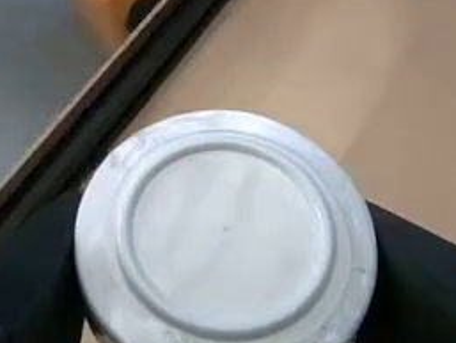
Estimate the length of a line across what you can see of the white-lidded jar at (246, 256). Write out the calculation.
True size ≈ 4.4 cm
Opposite edges: (94, 333), (362, 199)
Size in the image = sqrt((362 - 94)^2 + (333 - 199)^2) = 300 px
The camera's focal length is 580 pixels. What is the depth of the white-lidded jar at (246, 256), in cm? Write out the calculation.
Distance from the camera = focal length * true size / size in the image = 580 * 4.4 / 300 = 8.5 cm
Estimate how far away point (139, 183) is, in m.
0.087
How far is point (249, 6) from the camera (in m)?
0.333
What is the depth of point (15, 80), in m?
1.551
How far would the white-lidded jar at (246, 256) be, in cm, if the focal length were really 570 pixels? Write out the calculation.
Distance from the camera = focal length * true size / size in the image = 570 * 4.4 / 300 = 8.4 cm
